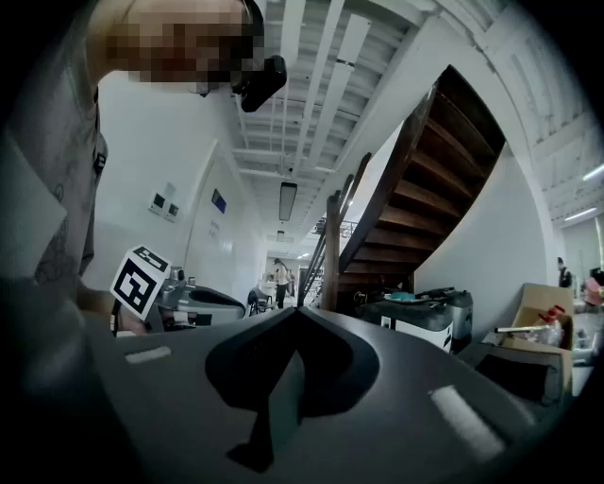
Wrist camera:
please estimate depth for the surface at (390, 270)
1.81 m
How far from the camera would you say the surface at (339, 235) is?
1.90 m
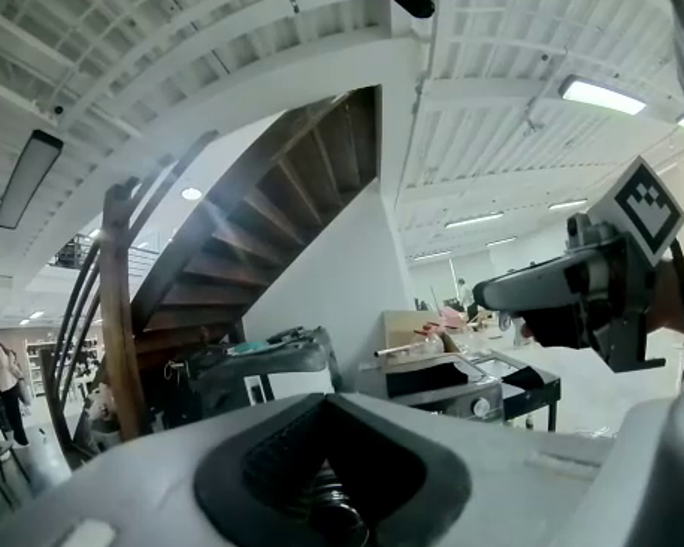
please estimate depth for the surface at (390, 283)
2.26 m
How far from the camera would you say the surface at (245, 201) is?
1.15 m
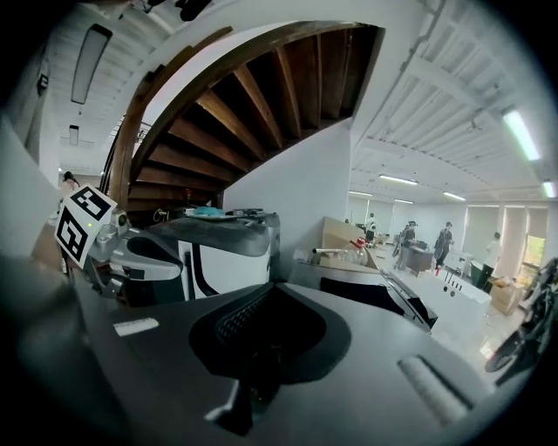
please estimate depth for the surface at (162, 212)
1.15 m
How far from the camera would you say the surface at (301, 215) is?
1.72 m
